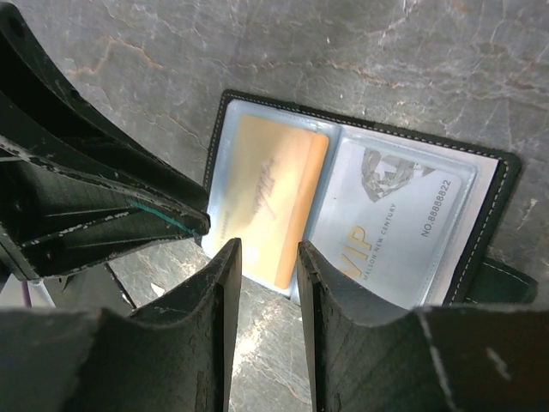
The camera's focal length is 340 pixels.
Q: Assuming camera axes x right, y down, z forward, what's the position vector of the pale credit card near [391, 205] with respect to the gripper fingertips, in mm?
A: (54, -18, -2)
